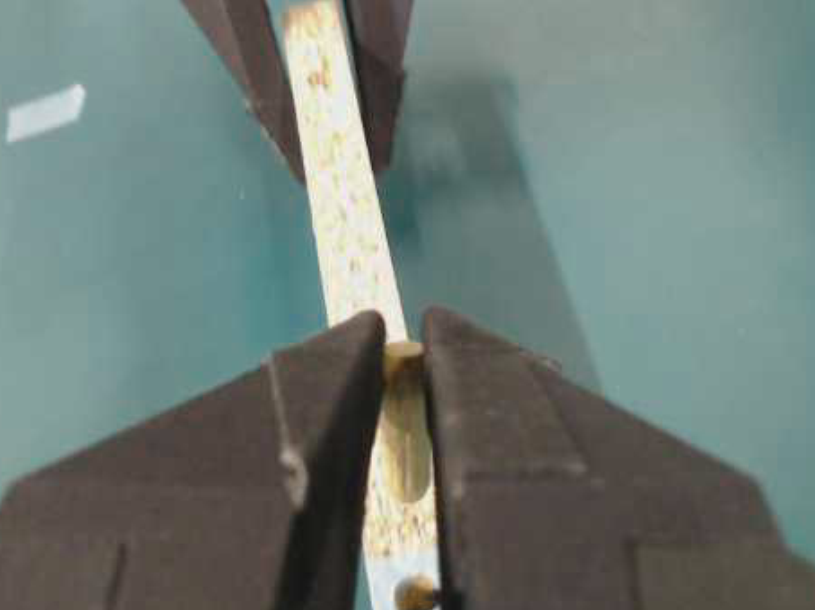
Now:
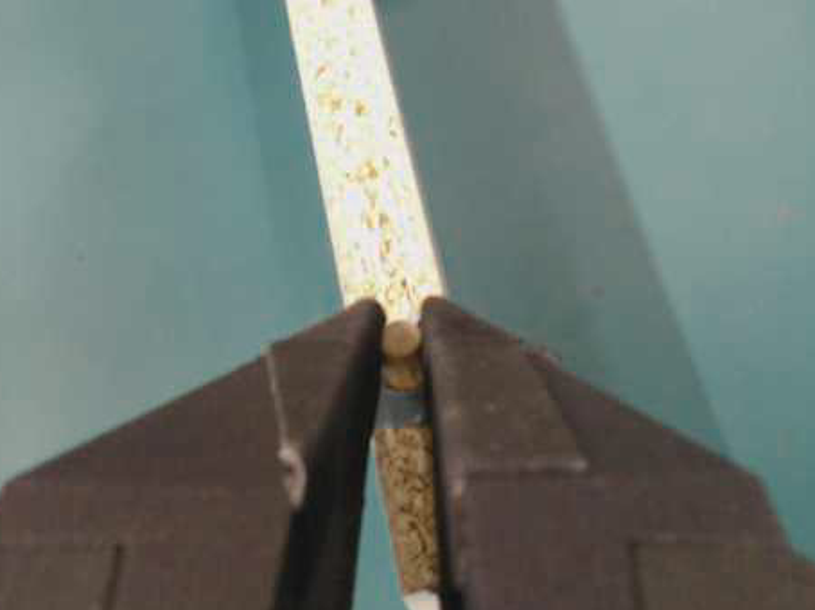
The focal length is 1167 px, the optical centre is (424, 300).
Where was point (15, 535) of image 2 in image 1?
on the gripper
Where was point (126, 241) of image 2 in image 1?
hidden
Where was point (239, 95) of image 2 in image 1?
hidden
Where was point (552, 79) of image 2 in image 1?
hidden
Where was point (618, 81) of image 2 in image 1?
hidden
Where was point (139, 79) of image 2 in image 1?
hidden
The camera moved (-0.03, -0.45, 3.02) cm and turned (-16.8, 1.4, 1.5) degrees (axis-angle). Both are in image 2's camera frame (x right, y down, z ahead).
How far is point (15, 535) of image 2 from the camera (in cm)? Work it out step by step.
In image 1: it moves with the camera, so can't triangulate
Depth by eye ~ 7.8 cm
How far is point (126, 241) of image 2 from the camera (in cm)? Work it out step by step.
In image 1: hidden, so can't triangulate
Depth by eye ~ 24.6 cm
